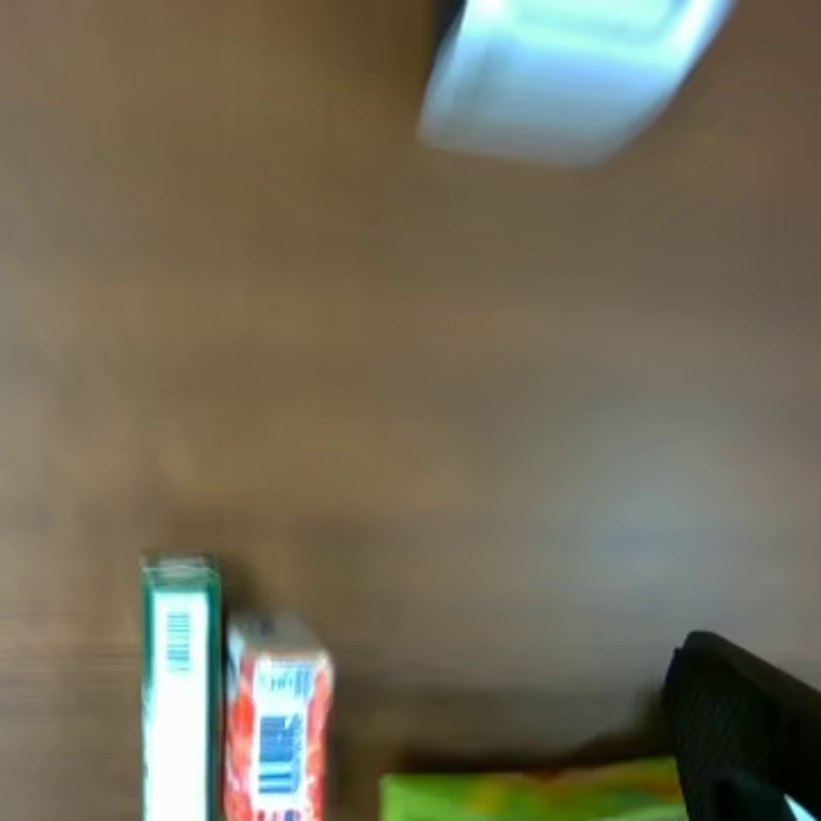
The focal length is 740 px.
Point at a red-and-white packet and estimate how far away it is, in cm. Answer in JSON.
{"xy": [281, 669], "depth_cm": 21.1}
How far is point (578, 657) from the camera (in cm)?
28.9
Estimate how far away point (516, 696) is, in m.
0.284
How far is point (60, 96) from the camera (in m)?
0.244
